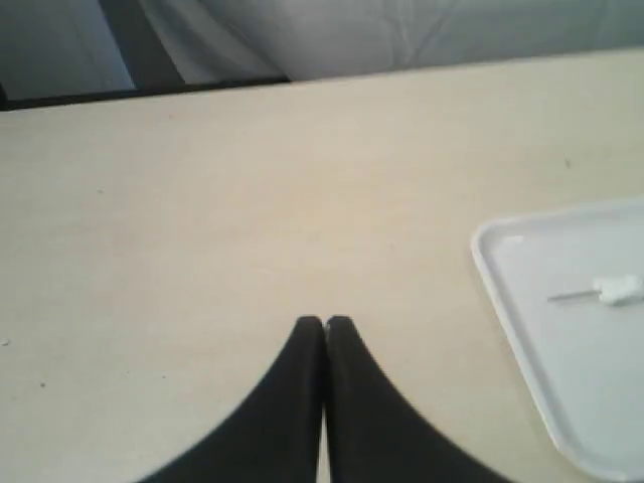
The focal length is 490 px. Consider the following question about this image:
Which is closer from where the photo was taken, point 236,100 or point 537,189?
point 537,189

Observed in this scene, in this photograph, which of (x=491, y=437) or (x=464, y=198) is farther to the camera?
(x=464, y=198)

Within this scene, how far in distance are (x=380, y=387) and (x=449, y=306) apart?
0.948 ft

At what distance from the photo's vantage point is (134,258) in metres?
0.422

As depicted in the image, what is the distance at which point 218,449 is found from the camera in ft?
0.214

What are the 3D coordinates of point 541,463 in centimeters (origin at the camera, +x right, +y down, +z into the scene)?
(12.5, 13.8, 28.3)

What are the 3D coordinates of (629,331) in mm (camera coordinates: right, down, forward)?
(203, 74, 329)

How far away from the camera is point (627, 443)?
0.930 ft

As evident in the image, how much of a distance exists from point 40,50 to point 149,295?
0.661 m

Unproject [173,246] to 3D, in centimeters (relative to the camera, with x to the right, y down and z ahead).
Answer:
(-12.6, 2.3, 42.7)

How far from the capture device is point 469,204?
16.78 inches

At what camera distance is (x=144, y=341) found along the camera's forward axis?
1.200 ft

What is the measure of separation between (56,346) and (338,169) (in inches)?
10.85

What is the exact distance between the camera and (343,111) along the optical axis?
537mm

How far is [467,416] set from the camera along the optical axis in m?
0.306

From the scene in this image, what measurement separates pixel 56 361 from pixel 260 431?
35.2 centimetres

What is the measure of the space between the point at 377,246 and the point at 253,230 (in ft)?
0.357

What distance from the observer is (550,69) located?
21.84 inches

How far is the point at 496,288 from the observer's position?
1.189 ft

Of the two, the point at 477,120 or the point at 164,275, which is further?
the point at 477,120

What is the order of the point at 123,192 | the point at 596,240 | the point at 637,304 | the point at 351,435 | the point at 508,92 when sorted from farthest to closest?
the point at 508,92 > the point at 123,192 > the point at 596,240 > the point at 637,304 > the point at 351,435

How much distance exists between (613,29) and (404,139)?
40.0 cm

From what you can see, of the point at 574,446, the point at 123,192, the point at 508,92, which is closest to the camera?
the point at 574,446
